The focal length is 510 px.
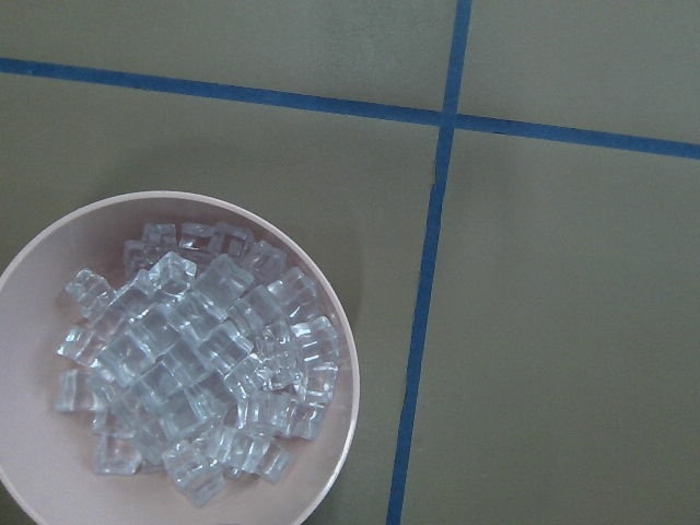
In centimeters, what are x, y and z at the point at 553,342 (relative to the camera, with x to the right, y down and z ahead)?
(14.4, 5.8, 35.9)

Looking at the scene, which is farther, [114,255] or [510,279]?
[510,279]

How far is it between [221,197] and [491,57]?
210 mm

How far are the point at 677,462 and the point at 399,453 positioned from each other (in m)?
0.201

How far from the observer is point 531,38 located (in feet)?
1.138

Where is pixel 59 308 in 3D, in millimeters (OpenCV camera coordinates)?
(-178, 29, 308)

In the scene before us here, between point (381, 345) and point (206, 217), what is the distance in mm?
150

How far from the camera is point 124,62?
34.8 cm

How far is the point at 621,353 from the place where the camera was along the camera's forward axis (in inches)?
14.14

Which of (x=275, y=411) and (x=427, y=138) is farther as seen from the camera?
(x=427, y=138)

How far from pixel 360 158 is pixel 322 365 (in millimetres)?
145

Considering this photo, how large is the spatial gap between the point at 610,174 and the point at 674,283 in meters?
0.090

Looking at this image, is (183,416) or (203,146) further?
(203,146)

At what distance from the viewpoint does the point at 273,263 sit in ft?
0.995

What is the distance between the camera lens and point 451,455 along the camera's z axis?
363 millimetres

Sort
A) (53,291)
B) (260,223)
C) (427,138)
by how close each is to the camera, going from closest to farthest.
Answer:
(260,223) → (53,291) → (427,138)

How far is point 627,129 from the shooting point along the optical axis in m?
0.350

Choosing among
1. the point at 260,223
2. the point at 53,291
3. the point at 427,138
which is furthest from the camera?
the point at 427,138

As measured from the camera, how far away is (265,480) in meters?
0.318

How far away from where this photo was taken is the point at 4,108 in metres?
0.350

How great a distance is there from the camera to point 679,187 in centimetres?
35.3

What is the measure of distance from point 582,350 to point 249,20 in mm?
327

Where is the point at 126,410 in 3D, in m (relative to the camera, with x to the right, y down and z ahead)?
(-0.138, 0.092, 0.310)
